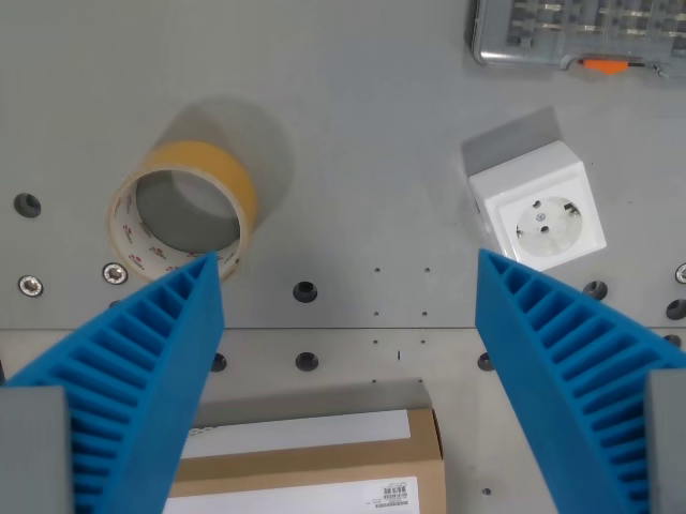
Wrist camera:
What depth does the camera see pixel (244, 414) at (cm)? A rough figure will do. Format: JSON
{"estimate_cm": 52}

Find the cardboard box. Give the pixel, then the depth in cm. Format: JSON
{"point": [322, 460], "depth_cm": 48}

Need depth of the white socket from the camera. (in cm) A rough figure will do. Format: JSON
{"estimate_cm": 41}

Does pixel (372, 131) lie farther from the camera than pixel (455, 374)? Format: JSON
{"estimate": false}

distance from camera to the orange latch (cm)? A rough figure will do. Format: JSON
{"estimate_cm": 39}

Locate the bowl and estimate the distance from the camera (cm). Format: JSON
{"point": null, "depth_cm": null}

